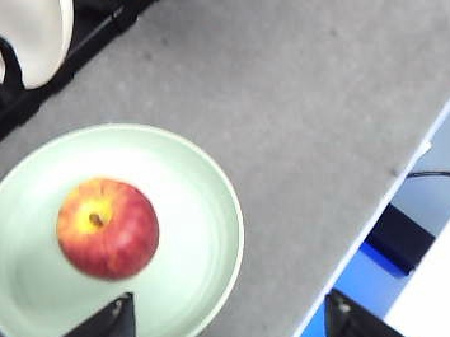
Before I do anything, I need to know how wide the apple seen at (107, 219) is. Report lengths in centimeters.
7.1
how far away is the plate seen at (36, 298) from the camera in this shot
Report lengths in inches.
17.1
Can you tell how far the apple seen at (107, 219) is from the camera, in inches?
15.4
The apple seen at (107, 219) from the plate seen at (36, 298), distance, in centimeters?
9.8
